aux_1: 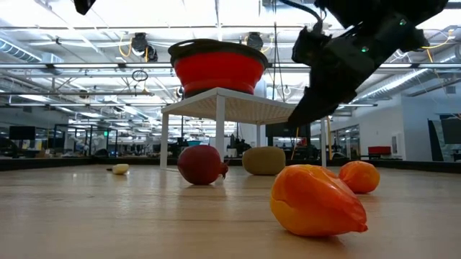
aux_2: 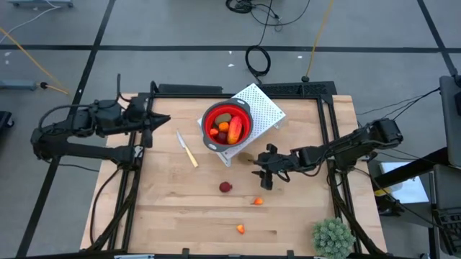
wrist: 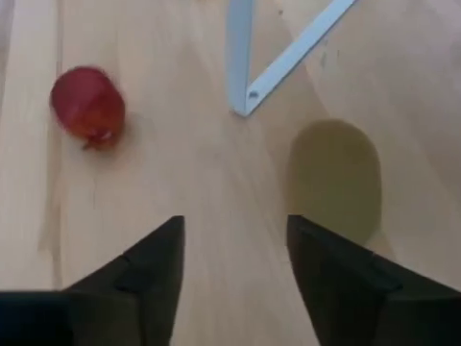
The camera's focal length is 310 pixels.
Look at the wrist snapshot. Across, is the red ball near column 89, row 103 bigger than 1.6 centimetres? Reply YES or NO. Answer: YES.
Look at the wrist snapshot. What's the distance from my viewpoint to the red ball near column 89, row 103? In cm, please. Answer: 18.6 centimetres.
